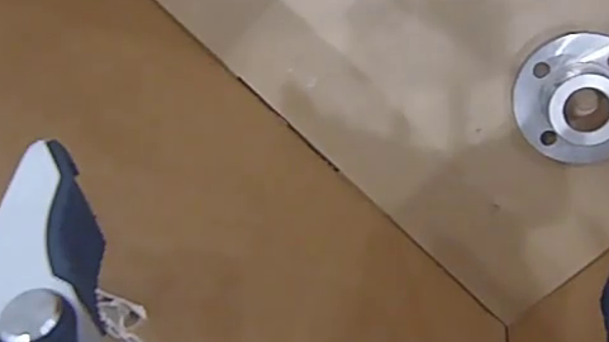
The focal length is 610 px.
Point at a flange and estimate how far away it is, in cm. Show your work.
Location: (584, 94)
Opposite edges: (582, 33), (582, 164)
Apparent size = 164 - 33 = 131 px
Real size ≈ 5.5 cm
Depth = focal length × real size / apparent size = 610 × 5.5 / 131 = 25.6 cm
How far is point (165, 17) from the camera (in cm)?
27.5
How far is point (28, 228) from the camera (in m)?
0.095
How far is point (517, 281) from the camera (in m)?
0.287
